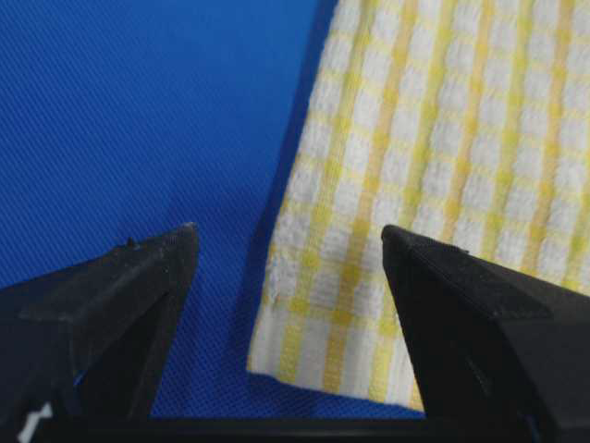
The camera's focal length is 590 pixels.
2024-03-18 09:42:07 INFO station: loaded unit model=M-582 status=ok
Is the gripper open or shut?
Open
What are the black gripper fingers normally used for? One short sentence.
They are used for grasping and holding objects.
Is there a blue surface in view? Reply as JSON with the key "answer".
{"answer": "yes"}
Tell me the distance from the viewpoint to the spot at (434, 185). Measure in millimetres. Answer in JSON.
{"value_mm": 182}
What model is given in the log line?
M-582
